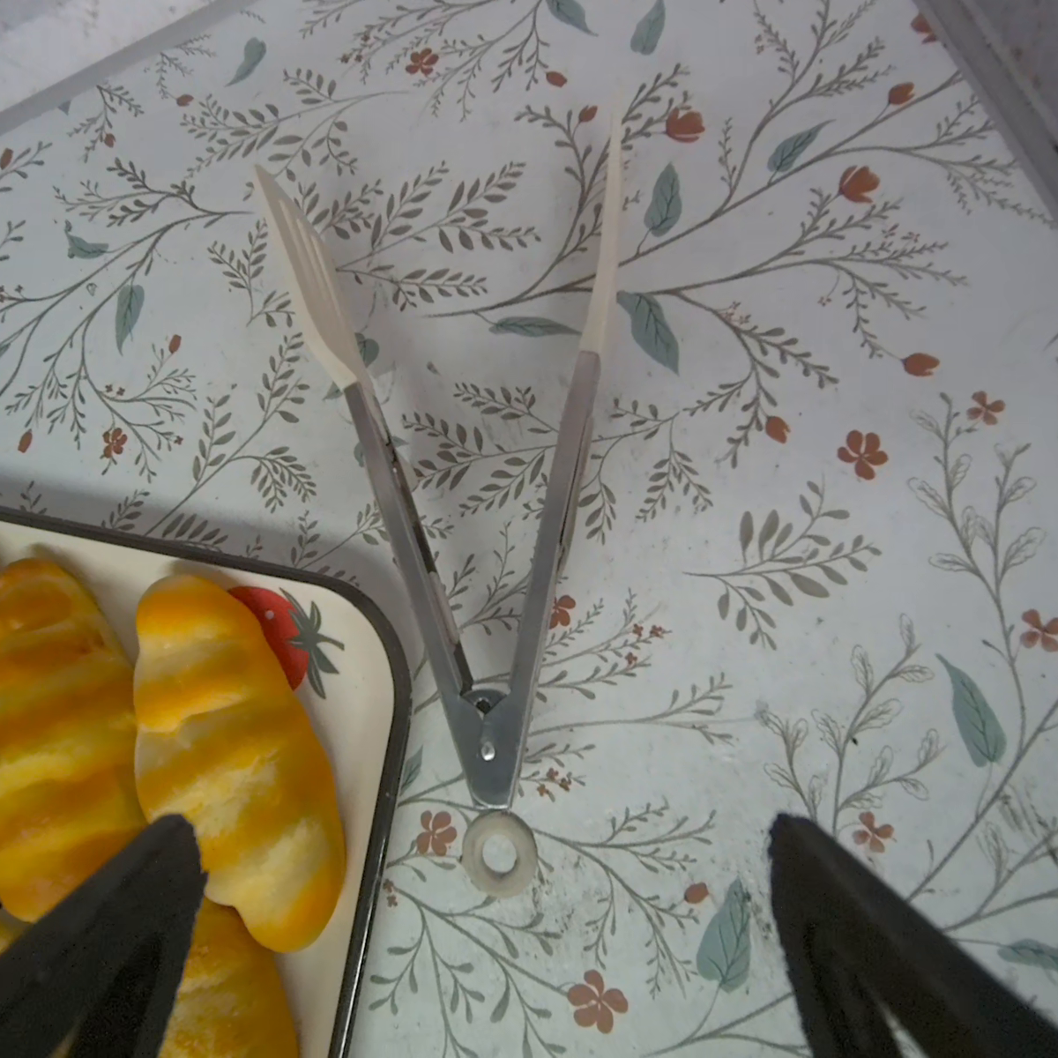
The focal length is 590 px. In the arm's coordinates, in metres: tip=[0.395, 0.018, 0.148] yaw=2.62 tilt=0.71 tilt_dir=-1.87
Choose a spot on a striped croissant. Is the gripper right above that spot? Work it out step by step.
Striped croissant: pixel (26, 758)
Going straight down, the gripper lands at: (546, 738)
Gap right in the picture: about -0.176 m
Gap up in the picture: about -0.003 m
Picture right, in the arm's axes = (cos(yaw), sin(yaw)) = (cos(2.62), sin(2.62)) = (-0.867, 0.498)
Picture up, in the arm's axes = (-sin(yaw), cos(yaw)) = (-0.498, -0.867)
Move = gap right * picture right + gap up * picture up = -0.176 * (-0.867, 0.498) + (-0.003) * (-0.498, -0.867) = (0.154, -0.085) m
New position = tip + move = (0.395, 0.018) + (0.154, -0.085) = (0.549, -0.067) m
Length of the move = sqrt(0.154^2 + (-0.085)^2) = 0.176 m
Lined up (within 0.02 m)? 0.176 >= 0.02, so no
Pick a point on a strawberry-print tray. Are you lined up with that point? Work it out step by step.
Strawberry-print tray: pixel (343, 659)
Going straight down, the gripper lands at: (546, 738)
Gap right in the picture: about -0.080 m
Gap up in the picture: about 0.028 m
Picture right, in the arm's axes = (cos(yaw), sin(yaw)) = (cos(2.62), sin(2.62)) = (-0.867, 0.498)
Picture up, in the arm's axes = (-sin(yaw), cos(yaw)) = (-0.498, -0.867)
Move = gap right * picture right + gap up * picture up = -0.080 * (-0.867, 0.498) + 0.028 * (-0.498, -0.867) = (0.055, -0.064) m
New position = tip + move = (0.395, 0.018) + (0.055, -0.064) = (0.450, -0.046) m
Length of the move = sqrt(0.055^2 + (-0.064)^2) = 0.084 m
Lined up (within 0.02 m)? 0.084 >= 0.02, so no
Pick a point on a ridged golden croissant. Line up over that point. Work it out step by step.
Ridged golden croissant: pixel (231, 762)
Going straight down, the gripper lands at: (546, 738)
Gap right in the picture: about -0.105 m
Gap up in the picture: about -0.004 m
Picture right, in the arm's axes = (cos(yaw), sin(yaw)) = (cos(2.62), sin(2.62)) = (-0.867, 0.498)
Picture up, in the arm's axes = (-sin(yaw), cos(yaw)) = (-0.498, -0.867)
Move = gap right * picture right + gap up * picture up = -0.105 * (-0.867, 0.498) + (-0.004) * (-0.498, -0.867) = (0.093, -0.049) m
New position = tip + move = (0.395, 0.018) + (0.093, -0.049) = (0.488, -0.031) m
Length of the move = sqrt(0.093^2 + (-0.049)^2) = 0.105 m
Lined up before moving (within 0.02 m)? 0.105 >= 0.02, so no
